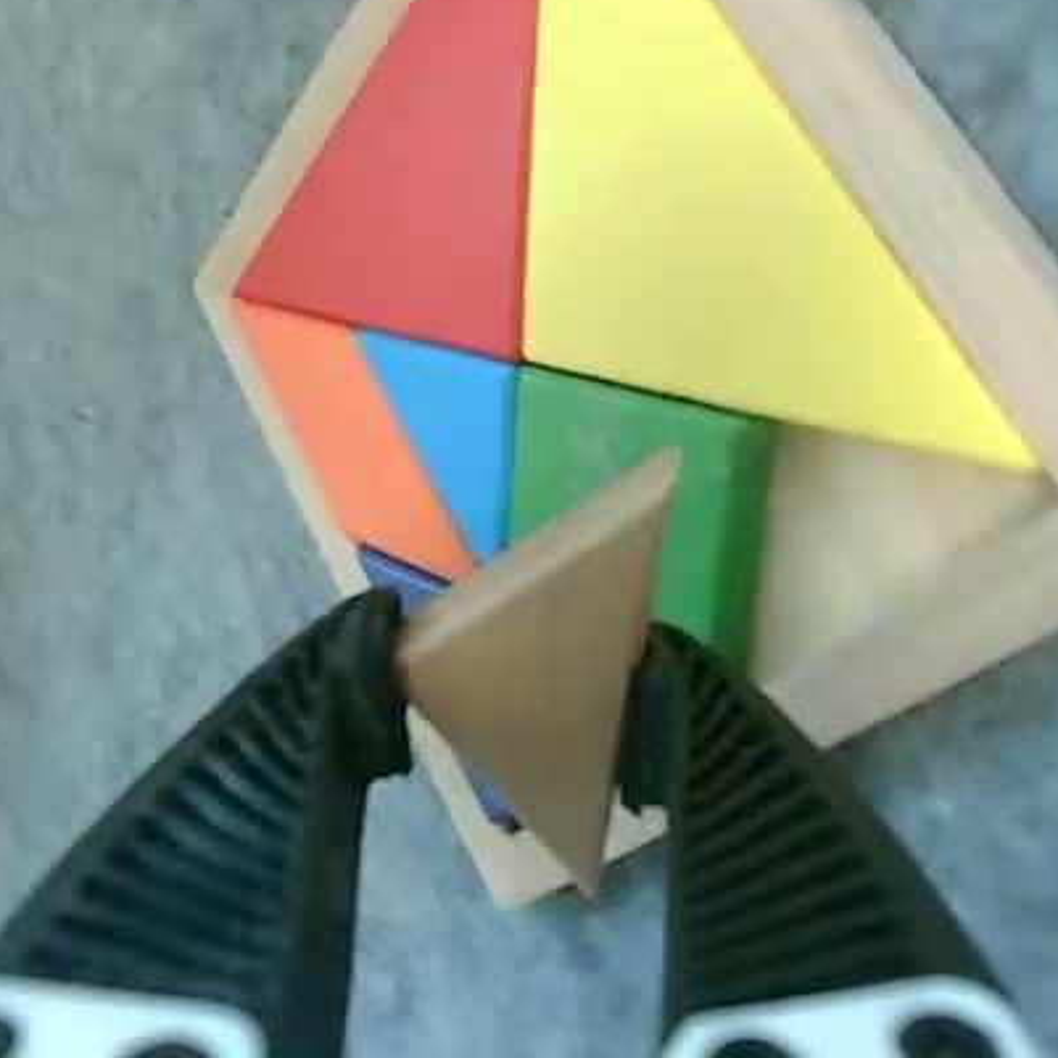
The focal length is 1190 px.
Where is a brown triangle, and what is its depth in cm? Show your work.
Location: (550, 610)
Edge pixels: (404, 628), (629, 672)
Span in pixels = √((629 − 404)² + (672 − 628)²) = 229 px
True span ≈ 2.2 cm
Distance = focal length × true span / span in pixels = 1190 × 2.2 / 229 = 11.4 cm
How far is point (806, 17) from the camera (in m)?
0.124
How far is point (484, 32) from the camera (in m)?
0.154
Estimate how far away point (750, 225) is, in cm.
13.2
